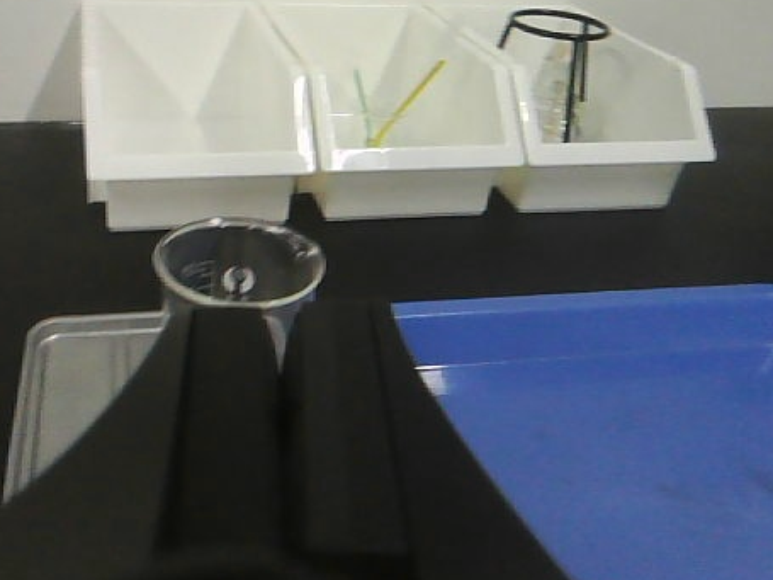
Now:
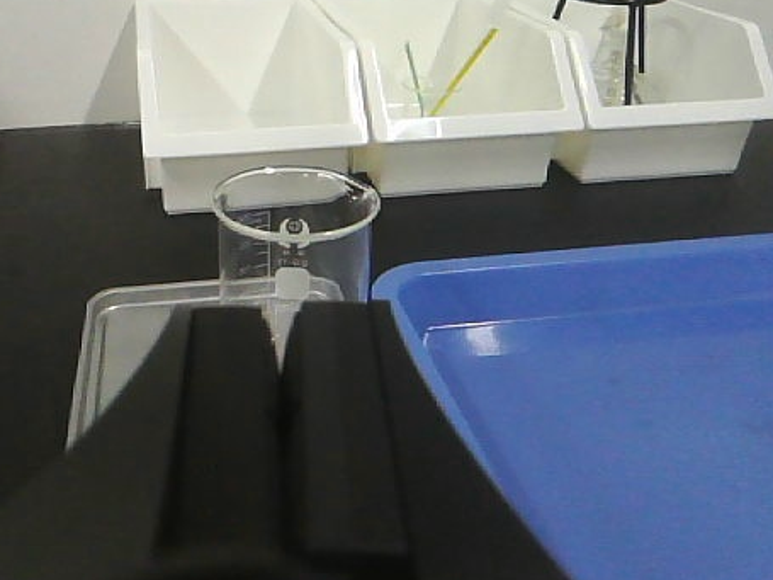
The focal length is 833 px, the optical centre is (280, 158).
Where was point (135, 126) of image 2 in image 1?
[78, 128]
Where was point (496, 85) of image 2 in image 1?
[443, 110]
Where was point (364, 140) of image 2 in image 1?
[310, 169]
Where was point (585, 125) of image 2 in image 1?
[524, 161]
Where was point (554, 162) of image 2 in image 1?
[495, 189]
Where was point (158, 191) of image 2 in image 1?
[102, 205]
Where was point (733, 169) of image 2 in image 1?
[663, 204]
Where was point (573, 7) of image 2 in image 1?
[519, 36]
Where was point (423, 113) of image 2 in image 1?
[370, 135]
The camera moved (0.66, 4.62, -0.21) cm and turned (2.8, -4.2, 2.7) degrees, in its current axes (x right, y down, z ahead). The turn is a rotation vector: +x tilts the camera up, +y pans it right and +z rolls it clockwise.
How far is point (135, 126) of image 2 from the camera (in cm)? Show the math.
Match in image 1: (78, 128)
Lens distortion: small
Without the rotation = (78, 128) rotated by (-2.8, 4.2, -2.7) degrees = (141, 177)
Shift in y = 177 − 126 = 51 px
Pixels from centre = 177 − 158 = 19 px
Depth = (focal length × move down − pixels from centre × move ahead) ÷ shift = (833 × 4.62 − 19 × (-0.21)) ÷ 51 = (3848.46 − (-3.99)) ÷ 51 = 3852.45 ÷ 51 = 75.5 cm
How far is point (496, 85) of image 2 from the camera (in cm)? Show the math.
Match in image 1: (443, 110)
Lens distortion: small
Without the rotation = (443, 110) rotated by (-2.8, 4.2, -2.7) degrees = (506, 141)
Shift in y = 141 − 85 = 56 px
Pixels from centre = 141 − 158 = -17 px
Depth = (focal length × move down − pixels from centre × move ahead) ÷ shift = (833 × 4.62 − (-17) × (-0.21)) ÷ 56 = (3848.46 − 3.57) ÷ 56 = 3844.89 ÷ 56 = 68.7 cm
